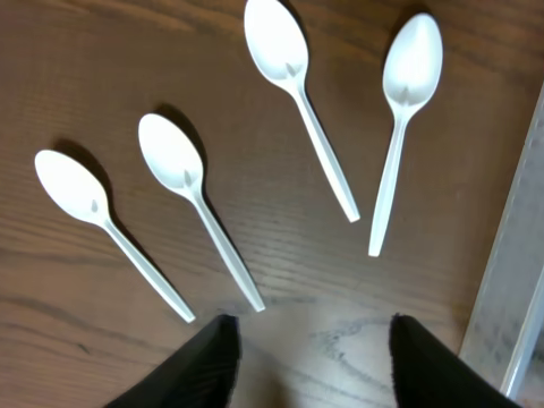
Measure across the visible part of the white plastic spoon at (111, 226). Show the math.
Real size ≈ 13.7 cm
Opposite edges: (38, 153), (170, 285)
Size in the image = √((170 - 38)² + (285 - 153)²) = 187 px
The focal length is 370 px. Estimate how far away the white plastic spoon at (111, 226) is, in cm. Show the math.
Depth = focal length · real size / size in the image = 370 · 13.7 / 187 = 27.1 cm
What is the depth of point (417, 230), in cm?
27.5
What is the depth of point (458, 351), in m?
0.288
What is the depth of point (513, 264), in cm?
23.5
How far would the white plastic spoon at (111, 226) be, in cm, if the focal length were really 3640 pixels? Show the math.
Depth = focal length · real size / size in the image = 3640 · 13.7 / 187 = 266.7 cm
